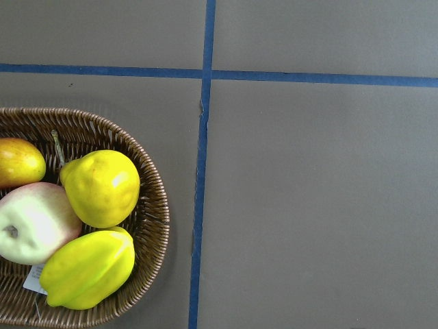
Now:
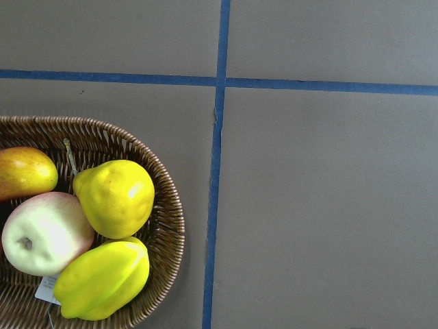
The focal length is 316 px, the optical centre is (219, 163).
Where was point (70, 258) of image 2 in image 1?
[55, 246]
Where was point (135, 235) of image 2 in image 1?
[121, 225]
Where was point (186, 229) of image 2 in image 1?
[172, 219]
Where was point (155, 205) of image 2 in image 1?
[141, 196]
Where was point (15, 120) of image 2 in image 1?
[3, 111]
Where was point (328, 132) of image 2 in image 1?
[312, 124]
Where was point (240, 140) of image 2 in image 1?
[226, 132]
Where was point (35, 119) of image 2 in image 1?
[23, 110]
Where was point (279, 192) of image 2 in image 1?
[265, 183]
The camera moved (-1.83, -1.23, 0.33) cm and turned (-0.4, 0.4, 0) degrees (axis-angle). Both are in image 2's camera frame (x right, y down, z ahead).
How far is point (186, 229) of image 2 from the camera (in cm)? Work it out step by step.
Same point in image 1: (172, 219)
Lens distortion: small
With the camera's turn undone = (172, 219) rotated by (0.4, -0.4, 0) degrees = (170, 217)
Parallax in x = 170 − 186 = -16 px
Pixels from centre = 170 − 219 = -49 px
Depth = (focal length × move right − pixels from centre × move ahead) ÷ parallax = (316 × (-1.83) − (-49) × 0.33) ÷ (-16) = (-578.28 − (-16.17)) ÷ (-16) = -562.11 ÷ (-16) = 35.1 cm
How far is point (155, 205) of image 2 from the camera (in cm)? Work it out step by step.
Same point in image 1: (141, 196)
Lens distortion: small
With the camera's turn undone = (141, 196) rotated by (0.4, -0.4, 0) degrees = (139, 194)
Parallax in x = 139 − 155 = -16 px
Pixels from centre = 139 − 219 = -80 px
Depth = (focal length × move right − pixels from centre × move ahead) ÷ parallax = (316 × (-1.83) − (-80) × 0.33) ÷ (-16) = (-578.28 − (-26.4)) ÷ (-16) = -551.88 ÷ (-16) = 34.5 cm
